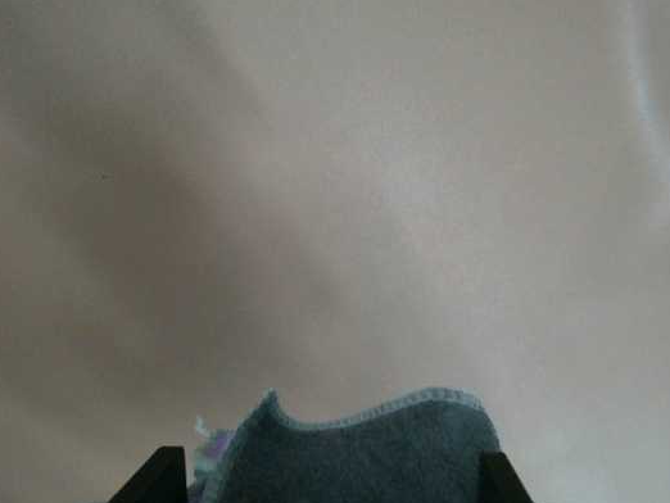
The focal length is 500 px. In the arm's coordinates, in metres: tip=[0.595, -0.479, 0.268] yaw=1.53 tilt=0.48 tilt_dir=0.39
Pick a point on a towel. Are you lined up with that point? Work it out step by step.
Towel: pixel (349, 492)
Spot straight below the gripper: (333, 478)
Gap right in the image ≈ 0.004 m
Gap up in the image ≈ -0.001 m
Image right, in the arm's axes = (cos(yaw), sin(yaw)) = (cos(1.53), sin(1.53)) = (0.041, 0.999)
Image up, in the arm's axes = (-sin(yaw), cos(yaw)) = (-0.999, 0.041)
Move = gap right × image right + gap up × image up = 0.004 × (0.041, 0.999) + (-0.001) × (-0.999, 0.041) = (0.001, 0.004) m
Target = tip + move = (0.595, -0.479) + (0.001, 0.004) = (0.596, -0.475) m
Distance to move = √(0.001² + 0.004²) = 0.004 m
Lined up (within 0.02 m)? 0.004 < 0.02, so yes
